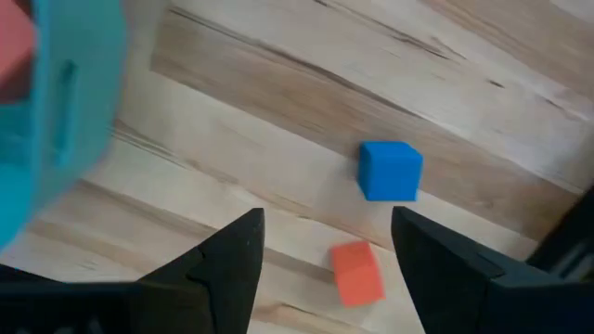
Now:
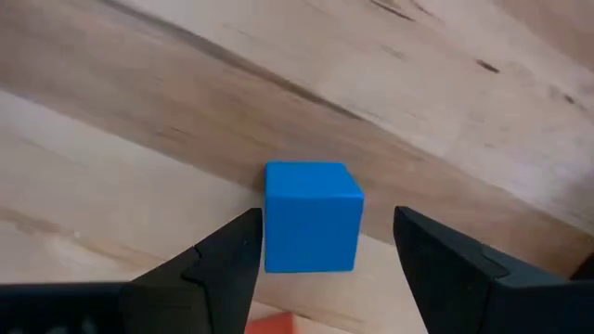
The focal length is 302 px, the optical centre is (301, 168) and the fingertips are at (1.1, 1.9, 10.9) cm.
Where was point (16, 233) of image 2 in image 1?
[215, 184]
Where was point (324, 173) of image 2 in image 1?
[398, 146]
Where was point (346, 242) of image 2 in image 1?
[411, 184]
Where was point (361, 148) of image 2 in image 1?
[417, 134]
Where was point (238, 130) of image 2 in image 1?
[345, 122]
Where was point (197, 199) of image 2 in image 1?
[318, 163]
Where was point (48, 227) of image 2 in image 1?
[232, 180]
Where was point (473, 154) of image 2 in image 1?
[488, 137]
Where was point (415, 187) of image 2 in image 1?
[451, 158]
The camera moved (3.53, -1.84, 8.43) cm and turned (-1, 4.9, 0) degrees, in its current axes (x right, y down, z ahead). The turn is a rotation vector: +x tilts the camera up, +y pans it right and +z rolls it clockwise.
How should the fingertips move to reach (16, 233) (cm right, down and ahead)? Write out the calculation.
Same point in image 1: (215, 184)
Lens distortion: small
With the camera's turn undone = (215, 184) rotated by (1, -4.9, 0) degrees = (186, 179)
Disparity in x = 186 − 16 = 170 px
Pixels from centre = 186 − 301 = -115 px
Depth = (focal length × move right − pixels from centre × move ahead) ÷ disparity = (302 × 3.53 − (-115) × 8.43) ÷ 170 = (1066.06 − (-969.45)) ÷ 170 = 2035.51 ÷ 170 = 12.0 cm
Right of the camera ≈ -11.5 cm
Down from the camera ≈ 2.6 cm
From the fingertips = (right, down, depth) − fingertips = (-11.5, 2.6, 12.0) − (1.1, 1.9, 10.9) = (-12.6, 0.7, 1.1) cm
Would the fingertips close on that exact spot? no
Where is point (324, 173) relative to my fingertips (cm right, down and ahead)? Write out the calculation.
Same point in image 1: (398, 146)
Lens distortion: small
With the camera's turn undone = (398, 146) rotated by (1, -4.9, 0) degrees = (370, 141)
Disparity in x = 370 − 324 = 46 px
Pixels from centre = 370 − 301 = 69 px
Depth = (focal length × move right − pixels from centre × move ahead) ÷ disparity = (302 × 3.53 − 69 × 8.43) ÷ 46 = (1066.06 − 581.67) ÷ 46 = 484.39 ÷ 46 = 10.5 cm
Right of the camera = (x − centre x) × depth ÷ focal length = (324 − 301) × 10.5 ÷ 302 = 0.8 cm
Down from the camera = (y − centre y) × depth ÷ focal length = (173 − 168) × 10.5 ÷ 302 = 0.2 cm
From the fingertips = (right, down, depth) − fingertips = (0.8, 0.2, 10.5) − (1.1, 1.9, 10.9) = (-0.3, -1.7, -0.4) cm
Would the fingertips close on that exact spot? maybe
